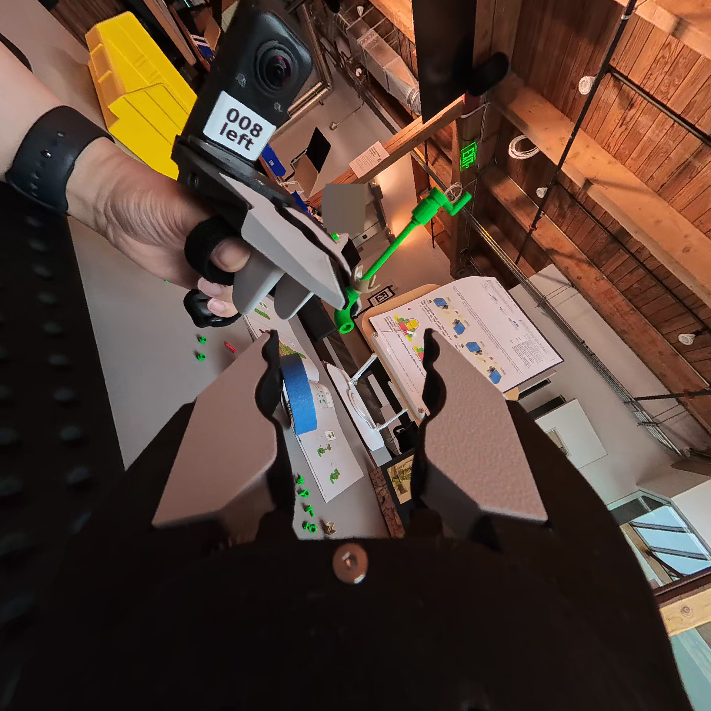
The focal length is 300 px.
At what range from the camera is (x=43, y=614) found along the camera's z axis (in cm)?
10.7

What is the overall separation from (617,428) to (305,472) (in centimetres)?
499.2

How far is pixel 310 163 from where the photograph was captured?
2501mm

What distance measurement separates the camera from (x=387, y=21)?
4.512 m

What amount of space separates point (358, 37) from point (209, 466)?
6312 millimetres

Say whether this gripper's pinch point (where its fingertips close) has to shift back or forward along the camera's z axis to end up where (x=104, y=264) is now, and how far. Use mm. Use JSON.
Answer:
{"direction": "forward", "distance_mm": 105}

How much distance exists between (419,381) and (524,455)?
22.36 inches

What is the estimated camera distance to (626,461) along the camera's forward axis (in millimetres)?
3816

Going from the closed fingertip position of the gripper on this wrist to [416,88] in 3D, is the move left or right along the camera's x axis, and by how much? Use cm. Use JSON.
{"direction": "right", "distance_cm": 79.3}

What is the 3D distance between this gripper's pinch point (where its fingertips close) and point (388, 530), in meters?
0.451

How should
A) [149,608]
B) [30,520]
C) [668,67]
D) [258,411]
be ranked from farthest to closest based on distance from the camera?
[668,67]
[30,520]
[258,411]
[149,608]

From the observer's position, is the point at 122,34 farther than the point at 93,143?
Yes

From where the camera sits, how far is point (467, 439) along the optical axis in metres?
0.077

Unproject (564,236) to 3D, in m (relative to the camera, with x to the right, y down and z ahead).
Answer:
(2.777, -1.589, 3.970)

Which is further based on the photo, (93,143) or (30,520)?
(93,143)

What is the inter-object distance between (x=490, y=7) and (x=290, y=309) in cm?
413.9

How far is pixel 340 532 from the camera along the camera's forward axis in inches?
13.98

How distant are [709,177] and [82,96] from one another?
367.3cm

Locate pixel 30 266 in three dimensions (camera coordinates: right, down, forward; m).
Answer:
(-0.191, -0.052, 0.175)

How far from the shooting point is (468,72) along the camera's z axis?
3056 mm

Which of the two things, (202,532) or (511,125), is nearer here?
(202,532)

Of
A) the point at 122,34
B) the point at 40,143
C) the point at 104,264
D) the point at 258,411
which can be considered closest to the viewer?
the point at 258,411

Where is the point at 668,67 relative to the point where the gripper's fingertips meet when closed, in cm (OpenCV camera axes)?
(219.6, -200.7, 194.0)

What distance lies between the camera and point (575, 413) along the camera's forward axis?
3.827 meters

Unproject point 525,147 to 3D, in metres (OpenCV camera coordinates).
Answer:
(1.955, -2.394, 3.434)

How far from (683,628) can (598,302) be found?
3133 mm

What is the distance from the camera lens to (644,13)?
5.960 ft
